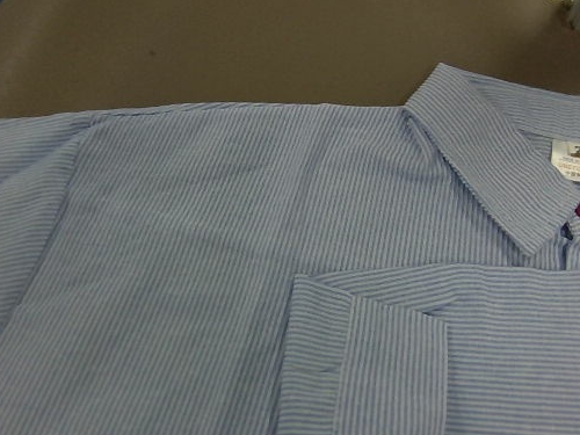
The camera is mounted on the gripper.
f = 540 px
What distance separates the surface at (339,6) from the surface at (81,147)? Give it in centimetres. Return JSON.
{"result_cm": 18.7}
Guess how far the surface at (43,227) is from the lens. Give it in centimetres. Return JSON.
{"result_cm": 26.8}
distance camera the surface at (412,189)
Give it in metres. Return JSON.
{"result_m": 0.277}
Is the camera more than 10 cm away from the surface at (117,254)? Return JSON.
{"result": true}
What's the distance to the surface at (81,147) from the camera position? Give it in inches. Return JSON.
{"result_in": 11.5}
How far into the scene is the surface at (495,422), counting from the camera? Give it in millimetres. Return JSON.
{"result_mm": 217}
